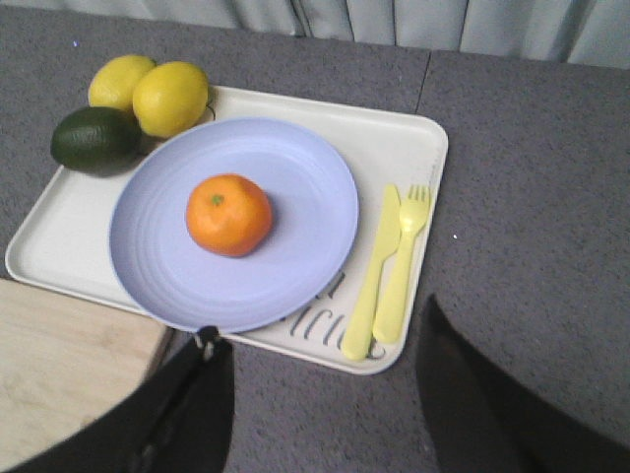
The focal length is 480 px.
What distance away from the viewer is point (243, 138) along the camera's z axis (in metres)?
0.502

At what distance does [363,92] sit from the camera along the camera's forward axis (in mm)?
525

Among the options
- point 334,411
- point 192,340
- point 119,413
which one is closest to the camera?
point 119,413

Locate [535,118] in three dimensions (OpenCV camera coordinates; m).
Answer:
(0.221, -0.105, 0.484)

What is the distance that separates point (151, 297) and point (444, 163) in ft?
0.957

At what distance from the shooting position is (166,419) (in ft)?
0.246

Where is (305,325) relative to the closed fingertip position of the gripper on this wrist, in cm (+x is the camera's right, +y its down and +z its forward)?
(-0.8, 5.2, 28.8)

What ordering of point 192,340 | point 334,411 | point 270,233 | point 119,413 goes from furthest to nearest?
point 270,233, point 334,411, point 192,340, point 119,413

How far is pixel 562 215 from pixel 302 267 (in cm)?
23.4

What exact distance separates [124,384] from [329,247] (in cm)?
20.2

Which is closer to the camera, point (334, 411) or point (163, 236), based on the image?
point (334, 411)

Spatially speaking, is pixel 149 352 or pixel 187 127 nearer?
pixel 149 352

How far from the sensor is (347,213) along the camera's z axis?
0.447 m

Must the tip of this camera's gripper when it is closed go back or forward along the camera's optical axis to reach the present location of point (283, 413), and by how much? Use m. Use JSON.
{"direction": "forward", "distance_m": 0.257}

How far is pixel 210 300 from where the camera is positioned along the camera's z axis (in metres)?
0.427

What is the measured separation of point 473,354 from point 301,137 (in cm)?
40.8

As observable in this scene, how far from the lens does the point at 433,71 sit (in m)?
0.528

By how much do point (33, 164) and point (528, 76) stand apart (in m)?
0.530

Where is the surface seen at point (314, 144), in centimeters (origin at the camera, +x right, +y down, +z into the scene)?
(0.3, -8.0, 47.9)

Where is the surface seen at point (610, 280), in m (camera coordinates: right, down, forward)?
(0.244, 0.045, 0.399)

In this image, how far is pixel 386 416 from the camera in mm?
366

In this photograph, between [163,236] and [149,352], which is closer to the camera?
[149,352]

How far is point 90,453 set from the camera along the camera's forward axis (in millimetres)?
66

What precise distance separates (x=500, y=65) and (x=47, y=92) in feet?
1.680

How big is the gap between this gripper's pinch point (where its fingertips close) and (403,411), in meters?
0.280

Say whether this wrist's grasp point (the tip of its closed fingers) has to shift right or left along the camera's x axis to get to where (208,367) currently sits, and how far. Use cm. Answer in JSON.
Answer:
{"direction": "left", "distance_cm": 2.3}

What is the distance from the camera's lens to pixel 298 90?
53.6 centimetres
